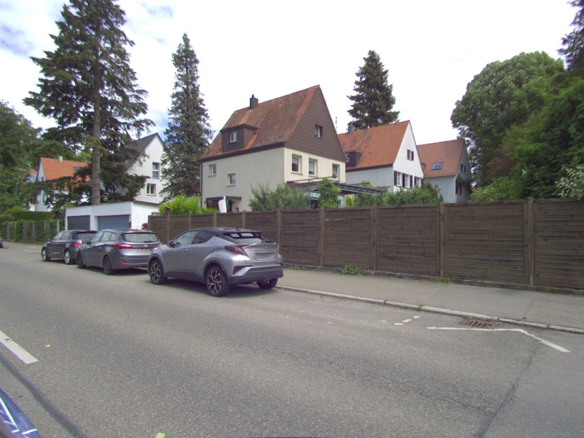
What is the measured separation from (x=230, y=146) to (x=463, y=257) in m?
22.0

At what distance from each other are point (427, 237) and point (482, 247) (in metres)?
1.29

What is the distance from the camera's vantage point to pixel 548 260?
7.72 meters

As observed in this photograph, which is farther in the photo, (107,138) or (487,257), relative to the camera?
(107,138)

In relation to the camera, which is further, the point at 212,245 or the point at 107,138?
the point at 107,138

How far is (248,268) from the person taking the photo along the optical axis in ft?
25.9

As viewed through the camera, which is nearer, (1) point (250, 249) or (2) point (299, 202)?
(1) point (250, 249)

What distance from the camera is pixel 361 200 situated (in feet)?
110

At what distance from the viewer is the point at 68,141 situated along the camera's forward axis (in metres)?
37.2

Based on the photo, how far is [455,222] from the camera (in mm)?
8942

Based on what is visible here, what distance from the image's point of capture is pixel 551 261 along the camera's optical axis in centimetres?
766

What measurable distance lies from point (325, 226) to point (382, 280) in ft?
8.86

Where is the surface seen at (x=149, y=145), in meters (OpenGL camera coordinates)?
(-16.35, 8.20, -41.75)

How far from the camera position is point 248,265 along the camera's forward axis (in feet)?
25.9

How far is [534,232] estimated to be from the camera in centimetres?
784

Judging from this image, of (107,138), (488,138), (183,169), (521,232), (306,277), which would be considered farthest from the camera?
(488,138)

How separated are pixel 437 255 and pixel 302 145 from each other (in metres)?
17.5

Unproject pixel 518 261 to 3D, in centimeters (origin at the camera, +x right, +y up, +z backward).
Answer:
(499, -90, -807)

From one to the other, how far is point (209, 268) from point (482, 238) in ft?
21.0

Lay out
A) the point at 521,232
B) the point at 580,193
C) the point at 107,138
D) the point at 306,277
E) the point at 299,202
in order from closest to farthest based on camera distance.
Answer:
the point at 580,193 < the point at 521,232 < the point at 306,277 < the point at 299,202 < the point at 107,138

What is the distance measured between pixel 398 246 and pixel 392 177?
83.6ft

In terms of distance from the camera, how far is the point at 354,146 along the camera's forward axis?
1542 inches

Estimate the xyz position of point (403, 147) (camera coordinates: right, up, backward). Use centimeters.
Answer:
(1090, 686, -3584)
